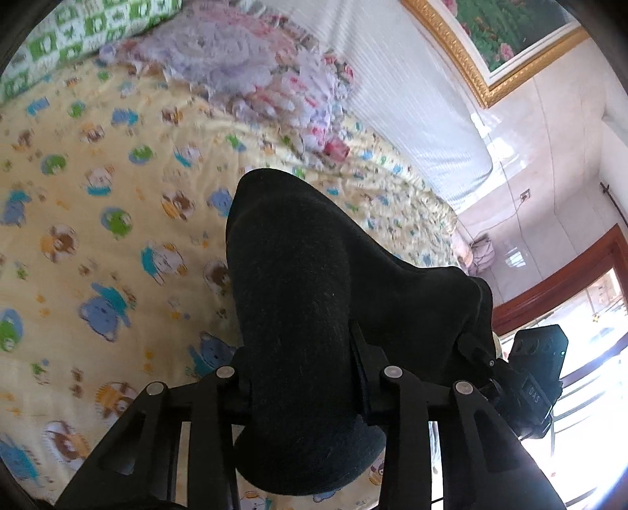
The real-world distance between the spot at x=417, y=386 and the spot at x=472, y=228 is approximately 165 cm.
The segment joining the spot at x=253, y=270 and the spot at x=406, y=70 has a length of 64 cm.
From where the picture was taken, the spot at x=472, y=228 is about 132 cm away.
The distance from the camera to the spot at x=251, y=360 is 8 cm.
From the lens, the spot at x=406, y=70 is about 43 cm away.
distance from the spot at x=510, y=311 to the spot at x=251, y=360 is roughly 200 cm
